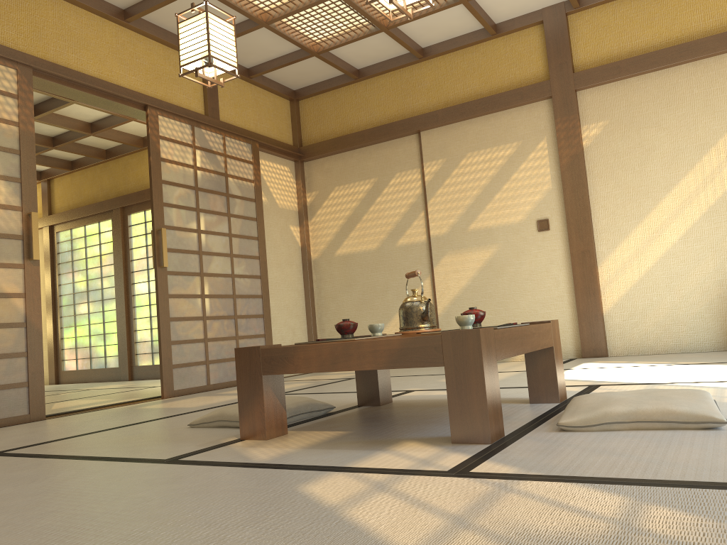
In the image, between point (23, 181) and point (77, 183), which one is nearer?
point (23, 181)

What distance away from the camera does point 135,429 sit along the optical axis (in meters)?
2.99

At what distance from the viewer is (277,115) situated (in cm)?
653

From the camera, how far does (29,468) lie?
2171 mm

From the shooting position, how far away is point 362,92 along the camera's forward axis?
6385 mm

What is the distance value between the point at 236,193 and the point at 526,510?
15.9 ft

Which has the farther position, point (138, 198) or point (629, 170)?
point (138, 198)

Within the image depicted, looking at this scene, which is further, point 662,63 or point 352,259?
point 352,259

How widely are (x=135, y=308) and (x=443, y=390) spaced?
18.3 feet

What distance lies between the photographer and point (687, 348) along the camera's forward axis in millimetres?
4813

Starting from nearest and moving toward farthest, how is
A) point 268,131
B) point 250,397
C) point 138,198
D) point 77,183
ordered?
point 250,397
point 268,131
point 138,198
point 77,183

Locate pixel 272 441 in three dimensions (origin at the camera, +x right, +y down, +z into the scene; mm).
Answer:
(-330, 618, 2298)

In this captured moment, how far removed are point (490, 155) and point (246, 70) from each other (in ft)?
8.11

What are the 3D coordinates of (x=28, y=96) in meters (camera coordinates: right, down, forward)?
(-2.15, -1.13, 4.04)

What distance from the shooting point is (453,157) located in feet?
19.2

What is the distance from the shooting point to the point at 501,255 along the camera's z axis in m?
5.59

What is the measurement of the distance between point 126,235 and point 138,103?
361 cm

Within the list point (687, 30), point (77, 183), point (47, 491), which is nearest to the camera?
point (47, 491)

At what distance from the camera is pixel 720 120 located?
4757 millimetres

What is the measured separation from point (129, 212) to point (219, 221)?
3.20 metres

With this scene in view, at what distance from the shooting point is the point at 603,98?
5.20 m

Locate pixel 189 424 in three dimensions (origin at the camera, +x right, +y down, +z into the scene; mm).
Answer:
(-796, 695, 2889)

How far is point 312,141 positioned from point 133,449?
188 inches
